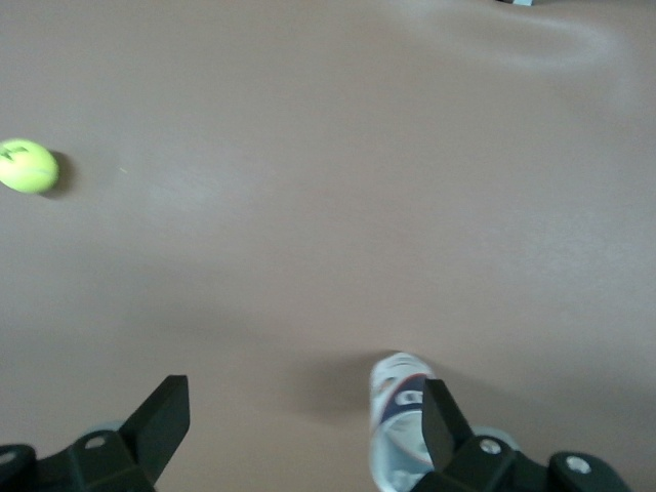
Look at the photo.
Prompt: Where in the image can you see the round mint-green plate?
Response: Not in view

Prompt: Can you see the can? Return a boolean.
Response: True

